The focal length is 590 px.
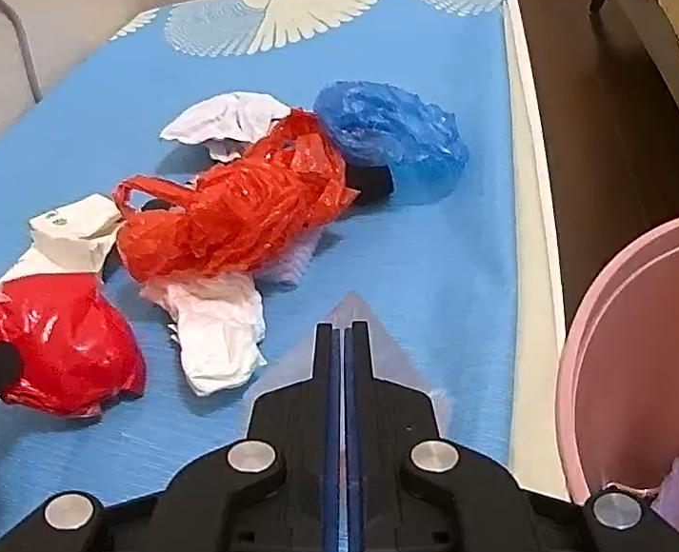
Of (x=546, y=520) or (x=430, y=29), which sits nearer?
(x=546, y=520)

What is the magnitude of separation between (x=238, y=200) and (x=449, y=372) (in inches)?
4.67

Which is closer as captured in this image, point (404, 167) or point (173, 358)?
point (173, 358)

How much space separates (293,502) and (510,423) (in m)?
0.16

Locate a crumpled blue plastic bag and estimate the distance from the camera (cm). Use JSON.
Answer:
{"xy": [389, 128], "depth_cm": 31.6}

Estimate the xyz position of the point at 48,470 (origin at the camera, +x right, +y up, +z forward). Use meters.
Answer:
(-0.136, -0.096, 0.243)

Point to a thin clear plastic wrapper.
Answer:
[375,338]

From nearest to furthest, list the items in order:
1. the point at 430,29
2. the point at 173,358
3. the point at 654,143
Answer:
the point at 173,358 < the point at 430,29 < the point at 654,143

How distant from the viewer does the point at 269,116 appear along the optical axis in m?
0.39

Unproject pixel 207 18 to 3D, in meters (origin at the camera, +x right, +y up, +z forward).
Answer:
(-0.152, 0.289, 0.608)

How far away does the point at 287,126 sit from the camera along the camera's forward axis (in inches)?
13.09

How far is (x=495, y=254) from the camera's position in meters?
0.28

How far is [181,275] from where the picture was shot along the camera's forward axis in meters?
0.28

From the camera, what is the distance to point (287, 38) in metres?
0.53

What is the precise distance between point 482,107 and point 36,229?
0.31m

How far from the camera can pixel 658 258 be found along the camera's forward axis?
28.2 centimetres

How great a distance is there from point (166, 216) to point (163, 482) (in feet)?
0.41

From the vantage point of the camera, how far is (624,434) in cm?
38.1

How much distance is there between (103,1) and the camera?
62.0 cm
